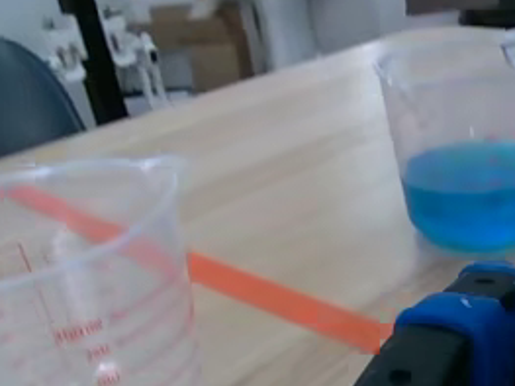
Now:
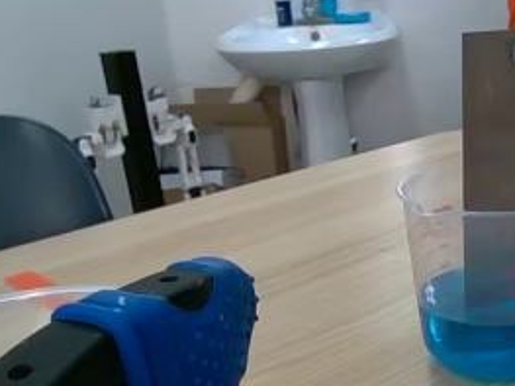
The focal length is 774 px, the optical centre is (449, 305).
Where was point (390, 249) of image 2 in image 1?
[368, 140]
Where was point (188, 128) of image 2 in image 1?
[149, 47]
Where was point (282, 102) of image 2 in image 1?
[243, 17]
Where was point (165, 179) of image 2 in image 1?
[130, 102]
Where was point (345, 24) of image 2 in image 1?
out of view
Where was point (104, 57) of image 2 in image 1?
out of view
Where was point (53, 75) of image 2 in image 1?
out of view
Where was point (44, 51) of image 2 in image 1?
out of view
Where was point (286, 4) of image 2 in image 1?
out of view
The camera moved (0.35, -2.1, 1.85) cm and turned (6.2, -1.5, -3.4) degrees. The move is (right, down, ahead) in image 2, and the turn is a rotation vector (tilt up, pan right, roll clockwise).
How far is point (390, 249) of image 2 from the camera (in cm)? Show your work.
In image 1: (368, 140)
Lens distortion: small
Without the rotation = (368, 140) rotated by (-6.2, 1.5, 3.4) degrees = (397, 222)
Shift in y = 222 − 249 = -27 px
Pixels from centre = 222 − 305 = -83 px
Depth = (focal length × move down − pixels from centre × move ahead) ÷ shift = (774 × (-2.1) − (-83) × 1.85) ÷ (-27) = (-1625.4 − (-153.55)) ÷ (-27) = -1471.85 ÷ (-27) = 54.5 cm
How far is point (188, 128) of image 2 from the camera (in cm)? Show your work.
In image 1: (149, 47)
Lens distortion: small
Without the rotation = (149, 47) rotated by (-6.2, 1.5, 3.4) degrees = (193, 123)
Shift in x = 193 − 188 = 5 px, too small to triangulate
Depth by eye ≈ 198.8 cm
